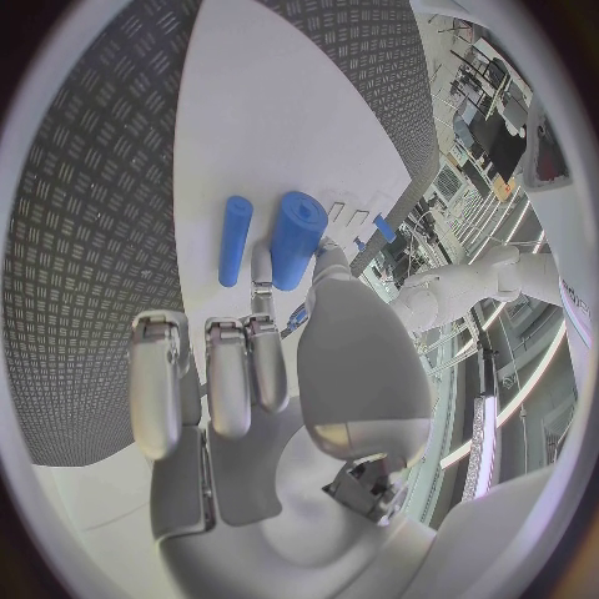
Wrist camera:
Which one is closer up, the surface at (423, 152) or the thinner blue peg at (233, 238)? the thinner blue peg at (233, 238)
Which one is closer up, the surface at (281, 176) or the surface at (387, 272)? the surface at (281, 176)
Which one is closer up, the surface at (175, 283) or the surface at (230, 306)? the surface at (175, 283)
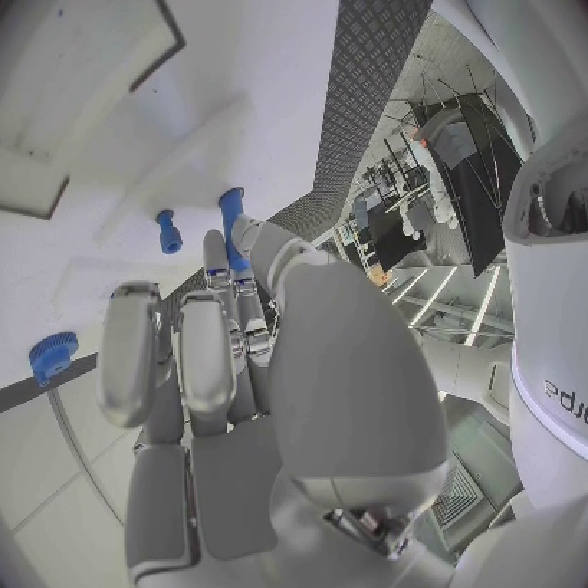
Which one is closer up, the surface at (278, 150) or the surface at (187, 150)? the surface at (187, 150)
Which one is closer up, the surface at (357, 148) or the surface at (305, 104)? the surface at (305, 104)
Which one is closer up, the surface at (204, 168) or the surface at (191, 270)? the surface at (204, 168)
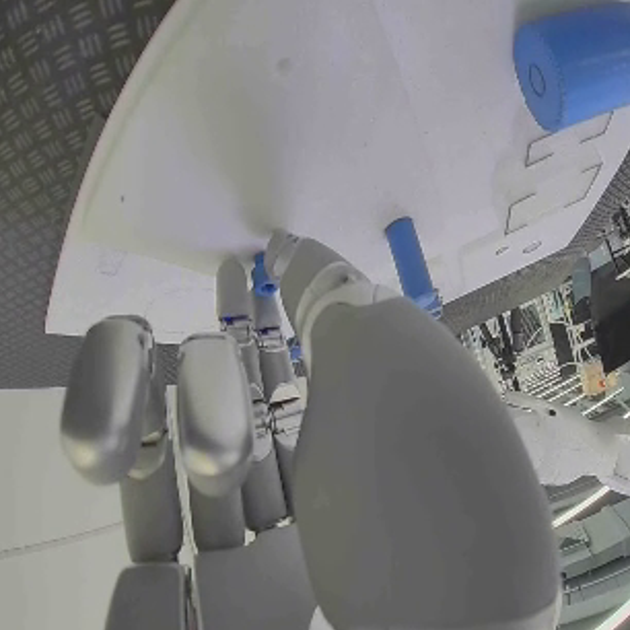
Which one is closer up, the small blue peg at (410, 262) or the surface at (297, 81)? the surface at (297, 81)
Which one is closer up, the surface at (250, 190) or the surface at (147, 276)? the surface at (250, 190)
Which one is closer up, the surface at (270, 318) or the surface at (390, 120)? the surface at (390, 120)
